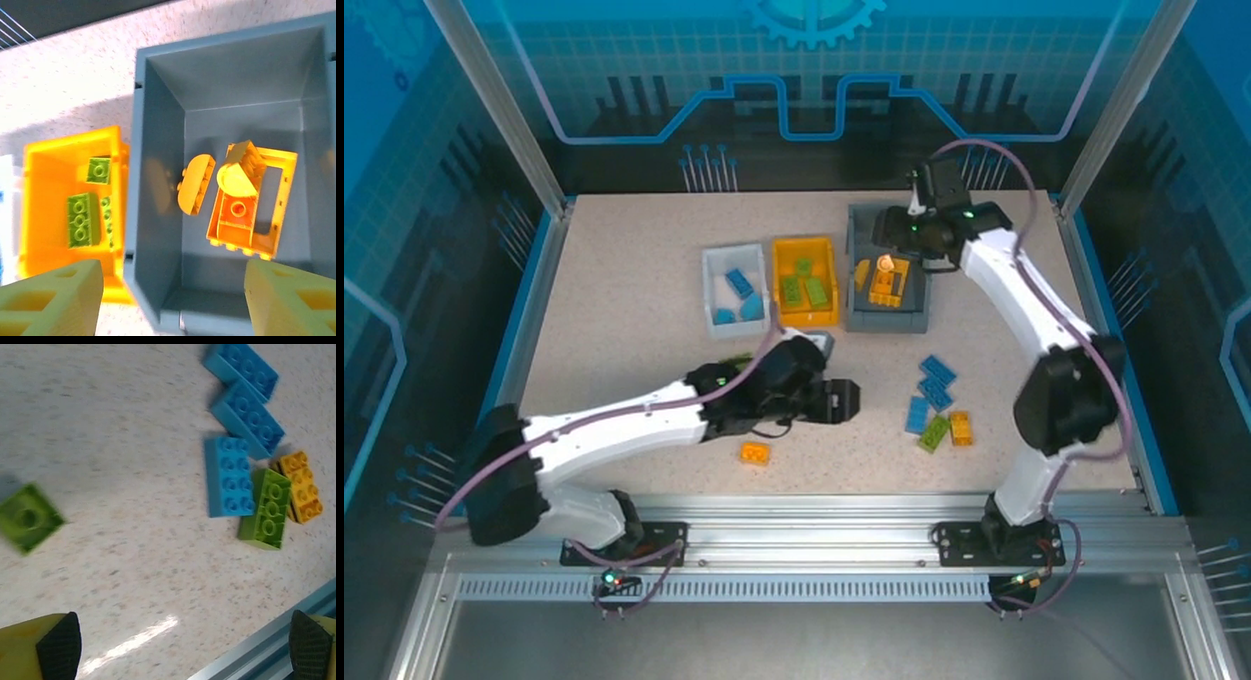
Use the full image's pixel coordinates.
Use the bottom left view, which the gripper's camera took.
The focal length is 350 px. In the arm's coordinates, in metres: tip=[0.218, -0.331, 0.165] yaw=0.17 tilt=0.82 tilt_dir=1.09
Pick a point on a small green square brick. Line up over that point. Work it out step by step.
Small green square brick: at (25, 519)
Going straight down, the gripper lands at: (57, 587)
Error right in the picture ≈ -0.024 m
Error up in the picture ≈ 0.041 m
Picture right, in the arm's axes = (cos(yaw), sin(yaw)) = (cos(0.17), sin(0.17)) = (0.986, 0.169)
Picture up, in the arm's axes = (-sin(yaw), cos(yaw)) = (-0.169, 0.986)
Move = error right × picture right + error up × picture up = -0.024 × (0.986, 0.169) + 0.041 × (-0.169, 0.986) = (-0.031, 0.036) m
New position = tip + move = (0.218, -0.331) + (-0.031, 0.036) = (0.187, -0.295) m
Distance to move = √((-0.031)² + 0.036²) = 0.048 m
Already lined up (within 0.02 m)? 0.048 ≥ 0.02, so no
